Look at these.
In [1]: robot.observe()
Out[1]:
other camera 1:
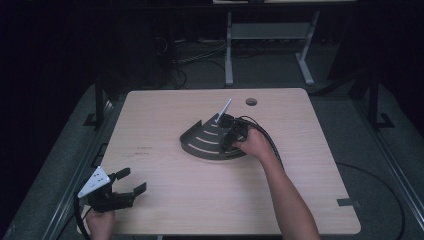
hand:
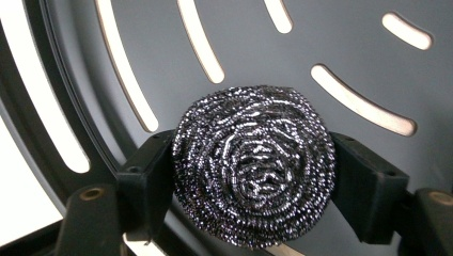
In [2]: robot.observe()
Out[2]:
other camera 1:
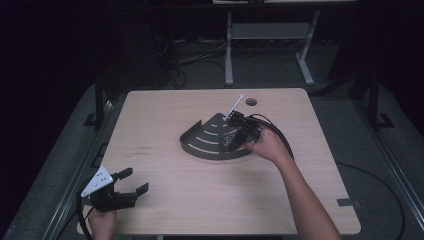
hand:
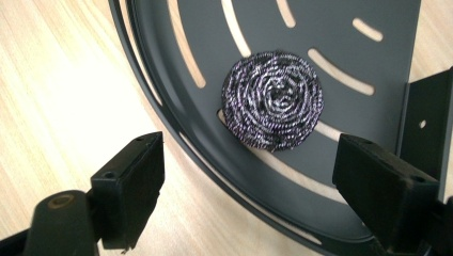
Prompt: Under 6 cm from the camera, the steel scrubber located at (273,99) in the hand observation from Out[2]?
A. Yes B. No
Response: B

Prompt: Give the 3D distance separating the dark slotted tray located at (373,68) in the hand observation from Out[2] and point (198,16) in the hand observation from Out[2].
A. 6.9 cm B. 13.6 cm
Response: B

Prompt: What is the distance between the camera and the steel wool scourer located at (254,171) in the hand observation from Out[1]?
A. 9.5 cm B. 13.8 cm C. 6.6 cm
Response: C

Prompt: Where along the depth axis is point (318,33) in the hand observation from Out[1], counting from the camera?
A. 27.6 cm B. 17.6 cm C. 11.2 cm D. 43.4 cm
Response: C

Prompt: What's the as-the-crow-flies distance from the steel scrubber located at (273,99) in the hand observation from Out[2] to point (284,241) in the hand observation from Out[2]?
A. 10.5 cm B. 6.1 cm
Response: A

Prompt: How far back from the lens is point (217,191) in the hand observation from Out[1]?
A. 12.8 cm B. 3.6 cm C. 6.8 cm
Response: C

